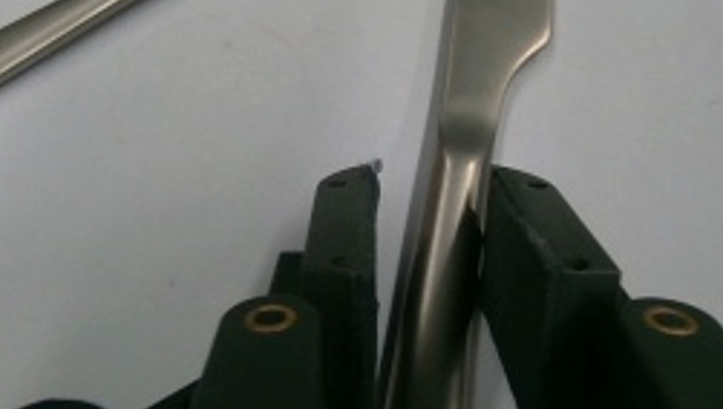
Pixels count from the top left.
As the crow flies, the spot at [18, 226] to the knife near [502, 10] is 10.0 cm.
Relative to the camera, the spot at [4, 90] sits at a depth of 12.5 cm.
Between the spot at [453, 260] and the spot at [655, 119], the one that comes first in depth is the spot at [453, 260].
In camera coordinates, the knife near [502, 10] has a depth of 12.3 cm.
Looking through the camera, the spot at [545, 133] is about 12.3 cm away.
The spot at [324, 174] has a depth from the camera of 11.9 cm.
